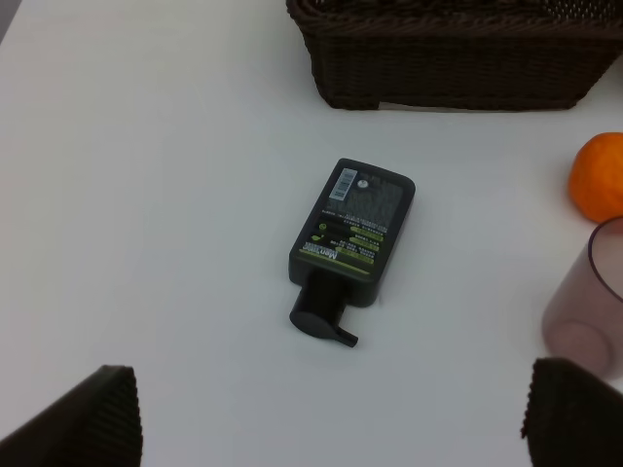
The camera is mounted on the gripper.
Operator: how far left-right is the cup at <588, 302> relative to the hand
(in centimetres) No need to be exact. Number only. Use signs: + is right.
Robot: 16
Operator: Advance the TCP 8 centimeters along its approach direction: would it remain short of the cup at <588, 302>?
Robot: Yes
Operator: Are my finger tips less than 20 centimeters off from the pump bottle at <352, 234>?
Robot: No
